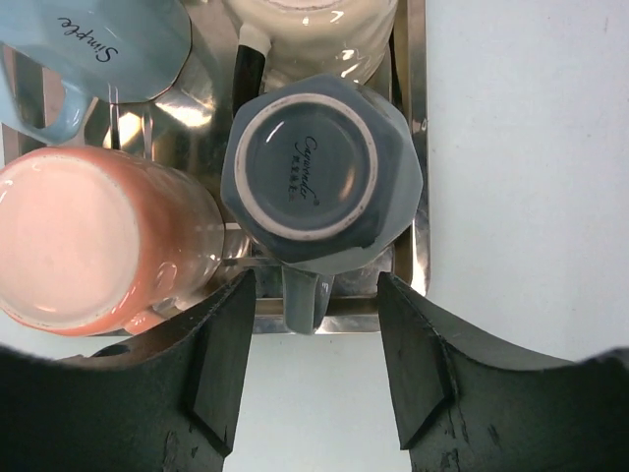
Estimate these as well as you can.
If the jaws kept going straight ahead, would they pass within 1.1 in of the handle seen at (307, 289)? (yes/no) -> yes
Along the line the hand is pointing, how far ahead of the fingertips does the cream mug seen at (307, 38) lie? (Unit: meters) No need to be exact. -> around 0.08 m
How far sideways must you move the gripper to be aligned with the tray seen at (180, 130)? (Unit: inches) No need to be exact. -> left: 3 in
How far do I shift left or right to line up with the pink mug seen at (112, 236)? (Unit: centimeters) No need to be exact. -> left: 8 cm
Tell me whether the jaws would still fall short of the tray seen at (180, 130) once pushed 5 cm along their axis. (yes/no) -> yes
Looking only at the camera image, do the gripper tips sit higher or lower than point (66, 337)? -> higher
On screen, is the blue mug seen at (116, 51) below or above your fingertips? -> above
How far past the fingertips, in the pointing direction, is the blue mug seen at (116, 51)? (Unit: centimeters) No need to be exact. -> around 11 cm
